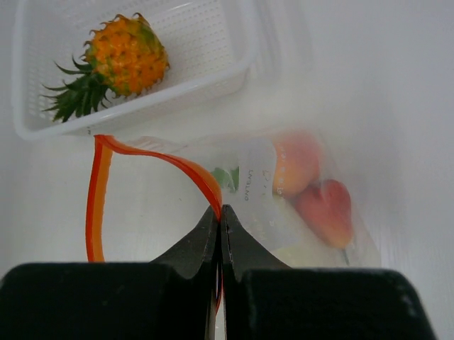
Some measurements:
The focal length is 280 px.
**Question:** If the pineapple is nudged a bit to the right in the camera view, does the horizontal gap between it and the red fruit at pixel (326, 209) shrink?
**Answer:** yes

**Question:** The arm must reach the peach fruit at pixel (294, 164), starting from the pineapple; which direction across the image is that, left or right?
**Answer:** right

